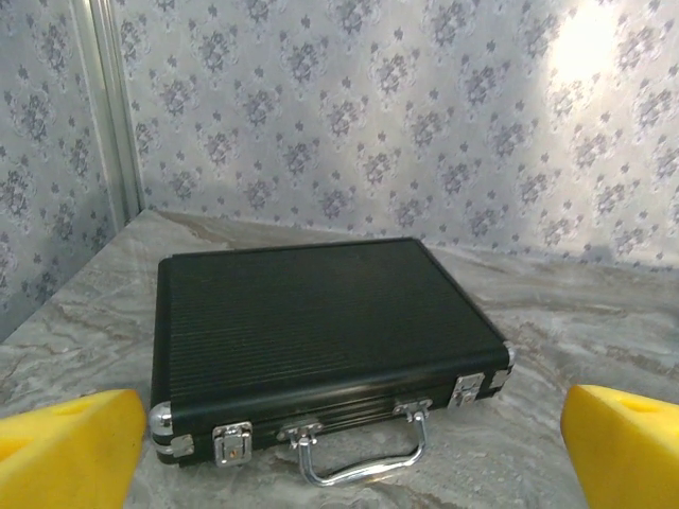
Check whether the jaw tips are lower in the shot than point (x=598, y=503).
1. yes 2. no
2. no
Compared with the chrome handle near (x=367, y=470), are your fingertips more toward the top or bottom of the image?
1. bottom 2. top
2. top
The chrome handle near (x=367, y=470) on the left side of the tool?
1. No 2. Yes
1. No
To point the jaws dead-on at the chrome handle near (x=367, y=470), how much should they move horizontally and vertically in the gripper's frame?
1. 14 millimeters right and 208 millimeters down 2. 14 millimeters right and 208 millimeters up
1. 14 millimeters right and 208 millimeters down
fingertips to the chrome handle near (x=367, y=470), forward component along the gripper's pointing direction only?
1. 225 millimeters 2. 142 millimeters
2. 142 millimeters
